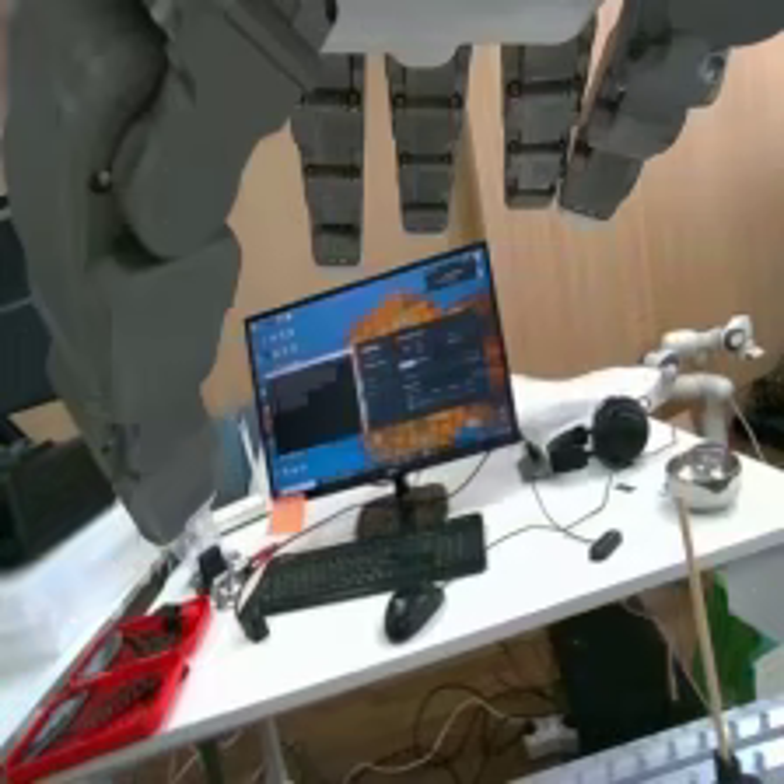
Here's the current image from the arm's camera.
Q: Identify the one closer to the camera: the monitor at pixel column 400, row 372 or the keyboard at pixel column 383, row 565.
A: keyboard
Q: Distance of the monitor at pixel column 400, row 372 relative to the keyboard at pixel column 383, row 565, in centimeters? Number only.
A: 31.0
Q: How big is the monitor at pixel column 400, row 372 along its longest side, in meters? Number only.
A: 0.539
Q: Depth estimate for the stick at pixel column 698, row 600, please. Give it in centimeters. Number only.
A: 28.7
